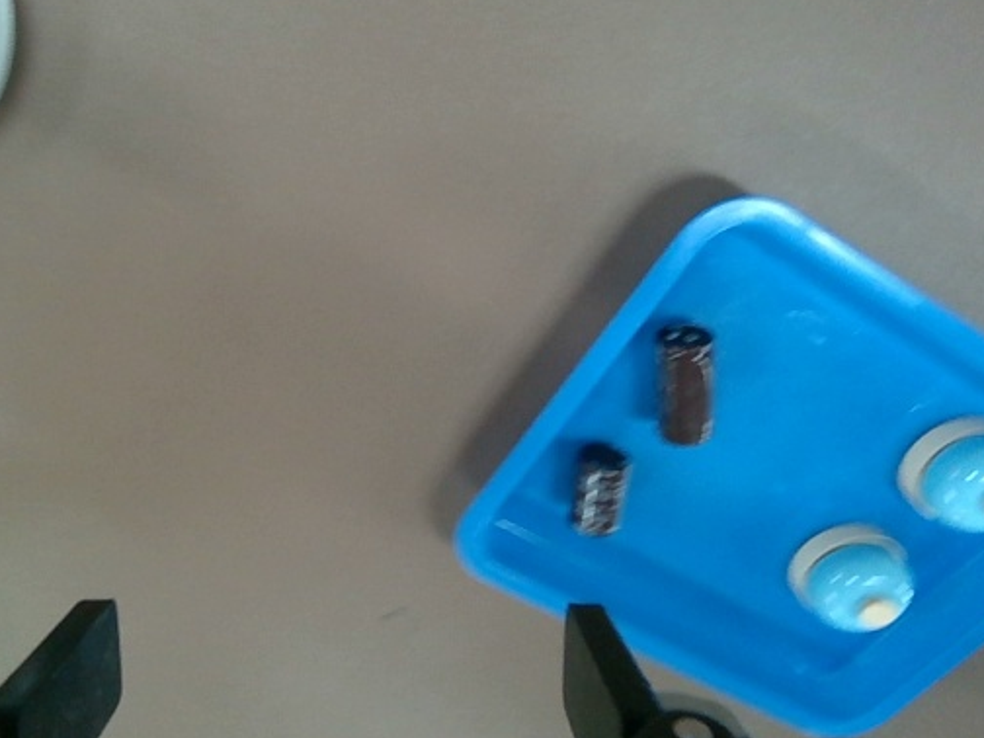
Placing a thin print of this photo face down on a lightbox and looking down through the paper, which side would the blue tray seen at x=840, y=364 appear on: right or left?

left

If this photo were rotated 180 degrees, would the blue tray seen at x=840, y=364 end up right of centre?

no

